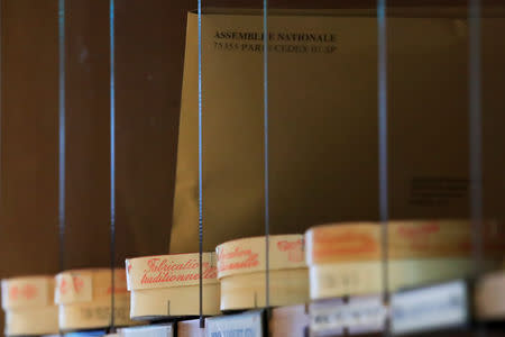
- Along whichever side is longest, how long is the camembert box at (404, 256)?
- 11.2 cm
